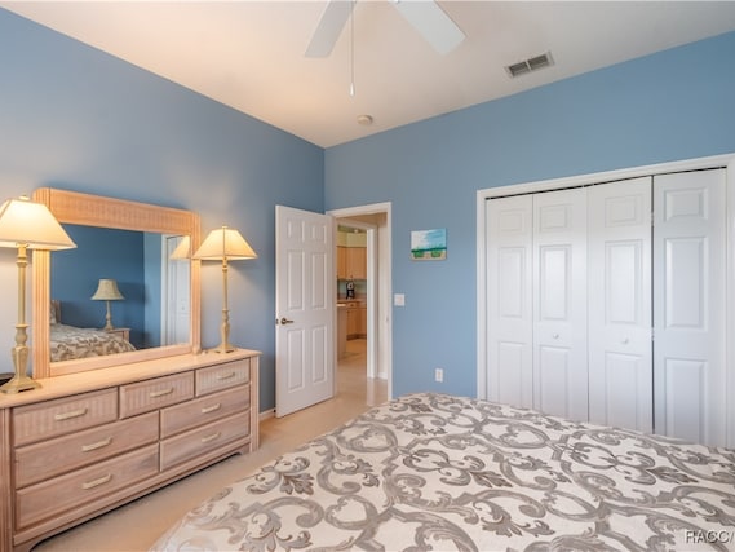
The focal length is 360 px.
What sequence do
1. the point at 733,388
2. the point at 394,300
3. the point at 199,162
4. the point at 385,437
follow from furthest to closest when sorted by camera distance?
the point at 394,300, the point at 199,162, the point at 733,388, the point at 385,437

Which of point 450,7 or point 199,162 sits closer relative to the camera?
point 450,7

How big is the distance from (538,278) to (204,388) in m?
2.59

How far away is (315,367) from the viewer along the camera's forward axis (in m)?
3.82

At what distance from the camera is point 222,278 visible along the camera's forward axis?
10.1 ft

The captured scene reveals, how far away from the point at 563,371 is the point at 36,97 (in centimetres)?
392

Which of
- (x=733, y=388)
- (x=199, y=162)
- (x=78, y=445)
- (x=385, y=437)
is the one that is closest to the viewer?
(x=385, y=437)

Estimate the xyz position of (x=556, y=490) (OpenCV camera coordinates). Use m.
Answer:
(0.57, 0.65, 1.10)

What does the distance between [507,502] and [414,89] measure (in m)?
2.82

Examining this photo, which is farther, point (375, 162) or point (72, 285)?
point (375, 162)

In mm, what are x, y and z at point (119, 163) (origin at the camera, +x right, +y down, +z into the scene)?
(-1667, -755, 2442)

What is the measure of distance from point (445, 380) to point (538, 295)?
111 centimetres

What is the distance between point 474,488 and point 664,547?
45 centimetres

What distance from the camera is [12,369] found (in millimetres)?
2006

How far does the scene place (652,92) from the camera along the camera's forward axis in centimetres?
245

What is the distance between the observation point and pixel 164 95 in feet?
8.83

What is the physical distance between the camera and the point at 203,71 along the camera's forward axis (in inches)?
103

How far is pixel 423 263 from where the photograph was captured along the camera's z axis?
11.3 ft

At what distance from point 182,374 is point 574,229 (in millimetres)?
2940

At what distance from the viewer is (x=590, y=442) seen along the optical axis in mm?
1435

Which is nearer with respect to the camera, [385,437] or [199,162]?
[385,437]

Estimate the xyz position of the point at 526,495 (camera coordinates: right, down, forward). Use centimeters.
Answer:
(47, 65, 108)

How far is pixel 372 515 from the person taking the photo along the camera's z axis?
992mm
